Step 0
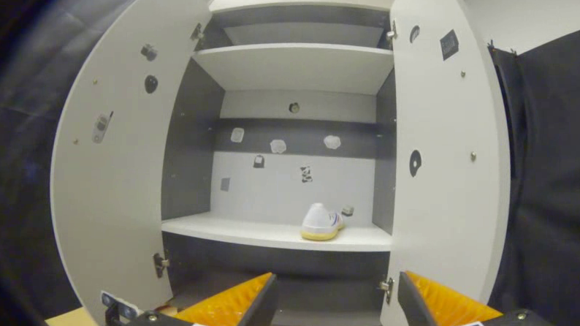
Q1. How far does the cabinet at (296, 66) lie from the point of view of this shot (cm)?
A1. 59.5

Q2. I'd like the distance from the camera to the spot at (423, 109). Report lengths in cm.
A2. 29.7

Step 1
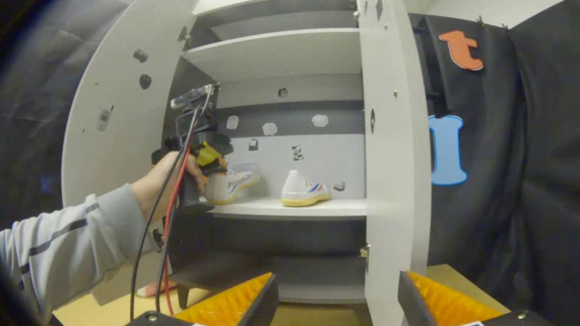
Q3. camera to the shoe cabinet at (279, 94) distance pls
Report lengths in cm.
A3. 78.1

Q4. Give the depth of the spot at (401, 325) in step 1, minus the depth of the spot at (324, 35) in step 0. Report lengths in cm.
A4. -49.8

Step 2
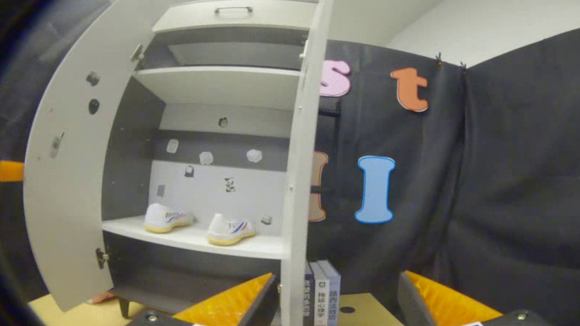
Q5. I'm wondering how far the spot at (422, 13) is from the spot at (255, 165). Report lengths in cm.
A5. 218.9

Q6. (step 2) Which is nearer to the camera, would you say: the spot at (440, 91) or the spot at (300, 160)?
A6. spot at (300, 160)

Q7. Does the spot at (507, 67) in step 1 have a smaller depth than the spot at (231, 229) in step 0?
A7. No

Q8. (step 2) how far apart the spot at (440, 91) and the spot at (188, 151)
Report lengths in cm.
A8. 123.4

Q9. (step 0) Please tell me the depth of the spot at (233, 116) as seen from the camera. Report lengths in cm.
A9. 76.2

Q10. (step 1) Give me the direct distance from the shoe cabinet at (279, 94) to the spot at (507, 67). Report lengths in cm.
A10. 114.0

